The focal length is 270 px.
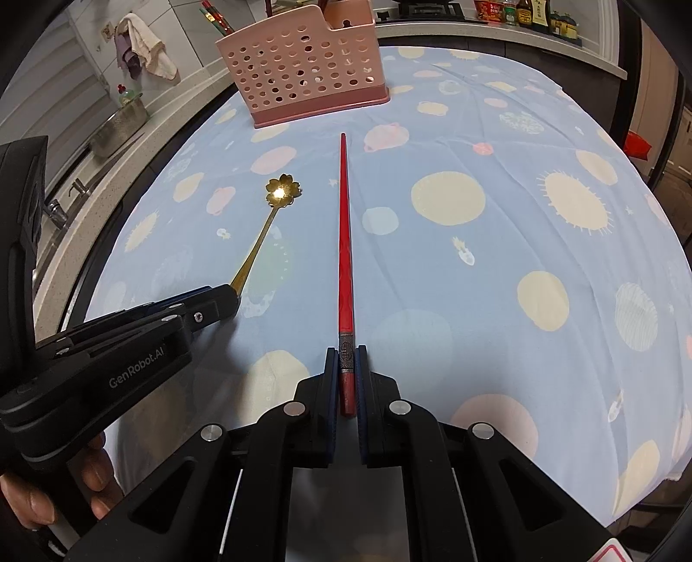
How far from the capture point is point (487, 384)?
0.104m

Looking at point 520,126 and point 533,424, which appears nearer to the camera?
point 533,424

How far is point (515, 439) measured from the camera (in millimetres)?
88

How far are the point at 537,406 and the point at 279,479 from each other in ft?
0.367

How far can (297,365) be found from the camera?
0.130 metres

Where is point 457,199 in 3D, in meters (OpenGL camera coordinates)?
(0.072, 0.060, -0.160)

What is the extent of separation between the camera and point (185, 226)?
22.2 centimetres

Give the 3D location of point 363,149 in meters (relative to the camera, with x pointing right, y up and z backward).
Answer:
(0.013, 0.121, -0.209)

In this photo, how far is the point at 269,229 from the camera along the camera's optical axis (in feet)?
0.606

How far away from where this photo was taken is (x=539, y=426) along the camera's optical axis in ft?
0.285

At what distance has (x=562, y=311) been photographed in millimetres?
109

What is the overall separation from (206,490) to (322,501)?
7.5cm

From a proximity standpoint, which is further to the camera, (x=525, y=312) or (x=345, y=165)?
(x=345, y=165)

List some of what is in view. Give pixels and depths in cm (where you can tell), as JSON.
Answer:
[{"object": "cloth", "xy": [144, 48]}, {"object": "red chopstick", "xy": [344, 242], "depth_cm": 15.9}, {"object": "pink perforated utensil holder", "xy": [302, 65], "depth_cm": 21.8}]

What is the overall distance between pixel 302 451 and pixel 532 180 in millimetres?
218

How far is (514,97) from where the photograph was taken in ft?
0.741

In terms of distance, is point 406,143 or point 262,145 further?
point 262,145

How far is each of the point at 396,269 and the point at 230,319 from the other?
0.104m
